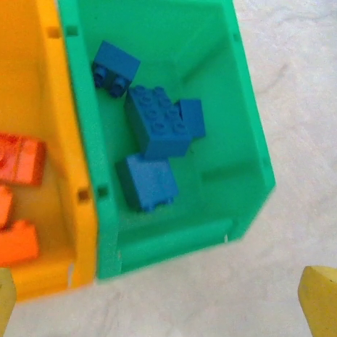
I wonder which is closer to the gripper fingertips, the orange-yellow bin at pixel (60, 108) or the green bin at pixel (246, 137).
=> the orange-yellow bin
